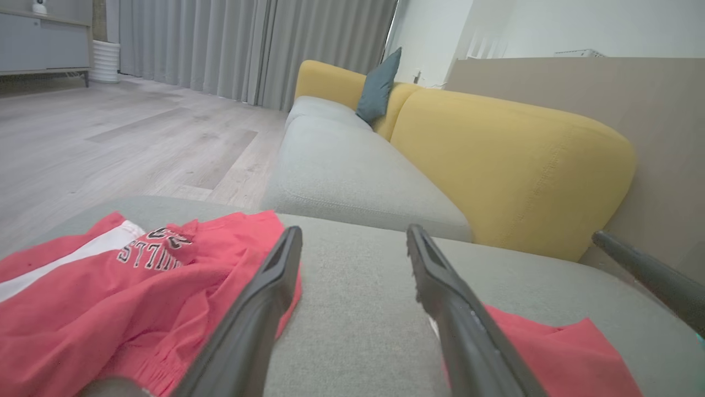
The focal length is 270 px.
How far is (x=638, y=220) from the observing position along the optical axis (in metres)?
0.667

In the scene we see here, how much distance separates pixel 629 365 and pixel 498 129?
64.4 centimetres

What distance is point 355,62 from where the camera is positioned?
11.241 ft

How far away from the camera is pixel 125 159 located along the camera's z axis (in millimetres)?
1241

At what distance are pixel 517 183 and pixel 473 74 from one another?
1.105 meters

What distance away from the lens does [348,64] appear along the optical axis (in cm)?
342.5

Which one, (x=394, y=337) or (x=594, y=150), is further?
(x=594, y=150)

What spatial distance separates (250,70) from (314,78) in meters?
1.132

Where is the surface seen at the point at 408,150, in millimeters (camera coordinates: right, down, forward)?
(283, -305, 1360)

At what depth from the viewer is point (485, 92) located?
1.372 meters

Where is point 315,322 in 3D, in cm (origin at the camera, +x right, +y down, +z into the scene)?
(-3.6, 10.8, 26.0)

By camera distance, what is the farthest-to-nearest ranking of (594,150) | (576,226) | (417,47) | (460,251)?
(417,47) → (576,226) → (594,150) → (460,251)

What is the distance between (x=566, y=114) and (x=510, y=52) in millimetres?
1225

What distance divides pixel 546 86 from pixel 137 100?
9.356 feet

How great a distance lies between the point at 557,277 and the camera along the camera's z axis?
48.6 cm

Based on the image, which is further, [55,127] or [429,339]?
[55,127]

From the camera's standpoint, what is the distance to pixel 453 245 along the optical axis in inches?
19.65

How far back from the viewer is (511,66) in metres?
1.219

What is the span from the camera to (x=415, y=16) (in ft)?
8.286

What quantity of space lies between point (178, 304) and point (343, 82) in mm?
2721

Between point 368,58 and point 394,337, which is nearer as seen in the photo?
point 394,337

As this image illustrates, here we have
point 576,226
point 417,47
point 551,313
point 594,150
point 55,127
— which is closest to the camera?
point 551,313

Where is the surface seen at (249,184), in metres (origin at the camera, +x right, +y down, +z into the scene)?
(-0.518, -0.132, 1.353)
